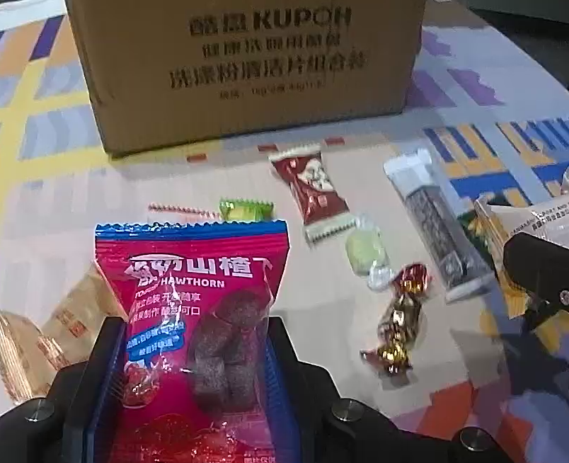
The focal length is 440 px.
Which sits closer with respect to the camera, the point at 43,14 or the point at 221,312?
the point at 221,312

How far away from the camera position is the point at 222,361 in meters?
0.101

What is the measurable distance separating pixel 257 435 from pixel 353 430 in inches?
1.32

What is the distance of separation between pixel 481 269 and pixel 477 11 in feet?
8.072

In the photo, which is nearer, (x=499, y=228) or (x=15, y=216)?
(x=499, y=228)

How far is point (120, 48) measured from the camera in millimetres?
236

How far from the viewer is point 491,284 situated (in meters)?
0.256

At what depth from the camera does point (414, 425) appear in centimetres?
20.2

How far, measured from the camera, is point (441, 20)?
521 mm

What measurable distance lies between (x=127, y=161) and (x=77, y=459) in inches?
10.88

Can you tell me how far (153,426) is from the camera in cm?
9.3

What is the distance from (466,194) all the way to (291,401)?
0.894ft

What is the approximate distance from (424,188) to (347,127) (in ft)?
0.305

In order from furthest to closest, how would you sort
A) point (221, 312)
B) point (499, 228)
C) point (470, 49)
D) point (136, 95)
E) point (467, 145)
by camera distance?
point (470, 49) > point (467, 145) > point (136, 95) > point (499, 228) > point (221, 312)

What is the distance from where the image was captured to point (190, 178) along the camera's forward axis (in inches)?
11.85

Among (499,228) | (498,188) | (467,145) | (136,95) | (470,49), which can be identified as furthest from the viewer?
(470,49)

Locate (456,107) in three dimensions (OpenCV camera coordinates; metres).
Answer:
(0.169, -0.113, 0.383)

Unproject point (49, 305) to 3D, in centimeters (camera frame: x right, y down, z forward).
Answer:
(-13.7, 4.5, 22.8)

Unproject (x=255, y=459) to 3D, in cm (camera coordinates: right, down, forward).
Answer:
(-0.5, 5.6, 9.7)

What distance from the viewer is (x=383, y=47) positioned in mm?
295

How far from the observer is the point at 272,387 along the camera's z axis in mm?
98

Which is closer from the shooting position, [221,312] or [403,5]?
[221,312]
